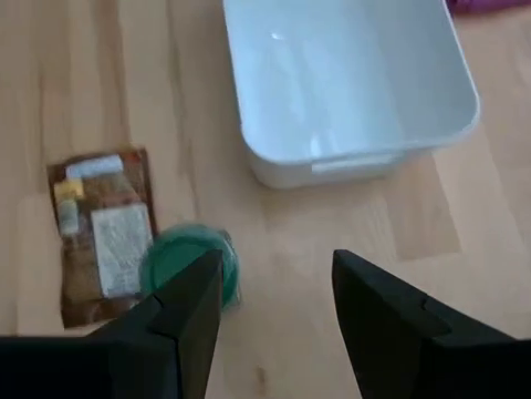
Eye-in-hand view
1. Someone facing the camera is told to glance toward the dark brown packet at [112, 190]. With 12 o'clock straight ahead, should they glance nearer 9 o'clock or 3 o'clock?
3 o'clock
2. Would the white plastic bin at [357, 93] have to move leftward in the picture to reach its centre?
yes
3. Is `depth(the dark brown packet at [112, 190]) - depth(the green lid at [186, 242])` negative or positive?
positive
